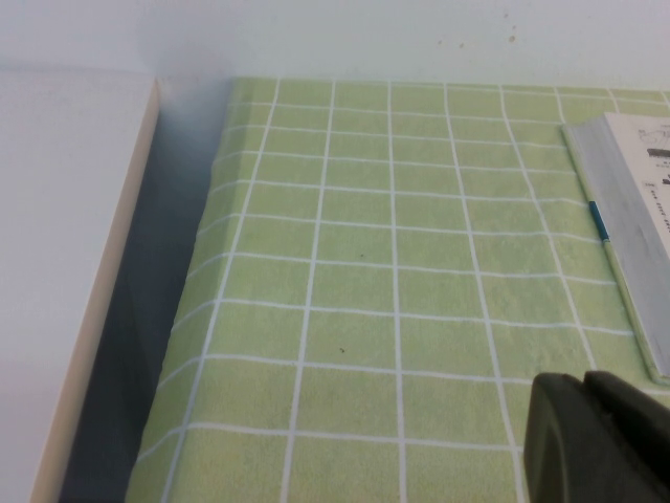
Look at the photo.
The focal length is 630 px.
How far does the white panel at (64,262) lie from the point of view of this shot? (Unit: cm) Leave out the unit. 37.8
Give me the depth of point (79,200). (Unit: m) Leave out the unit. 0.426
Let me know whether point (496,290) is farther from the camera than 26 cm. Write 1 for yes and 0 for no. 1
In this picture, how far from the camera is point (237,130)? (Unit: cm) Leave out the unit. 50.6
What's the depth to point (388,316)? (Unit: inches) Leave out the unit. 13.6
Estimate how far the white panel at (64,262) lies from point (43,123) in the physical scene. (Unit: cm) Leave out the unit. 17.7
